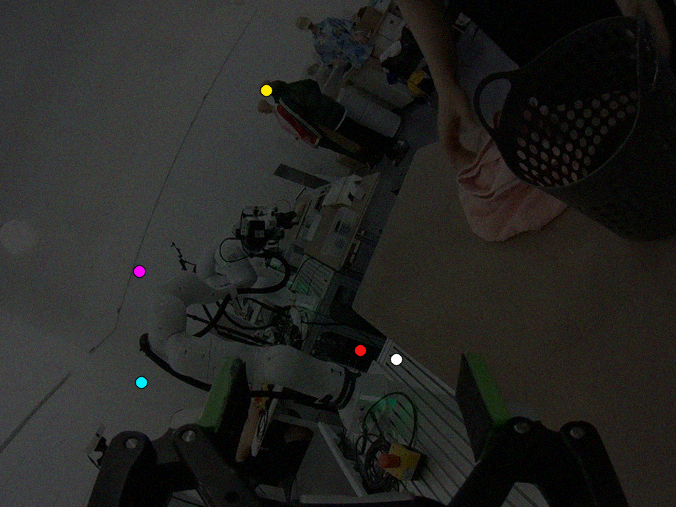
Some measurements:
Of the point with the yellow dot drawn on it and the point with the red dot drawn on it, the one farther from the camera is the point with the yellow dot drawn on it.
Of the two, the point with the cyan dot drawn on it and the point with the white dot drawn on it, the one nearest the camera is the point with the white dot drawn on it.
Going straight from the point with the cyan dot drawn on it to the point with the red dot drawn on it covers 2.59 metres.
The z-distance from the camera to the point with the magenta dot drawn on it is 3.73 metres.
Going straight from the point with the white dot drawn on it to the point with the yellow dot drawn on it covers 3.18 metres.
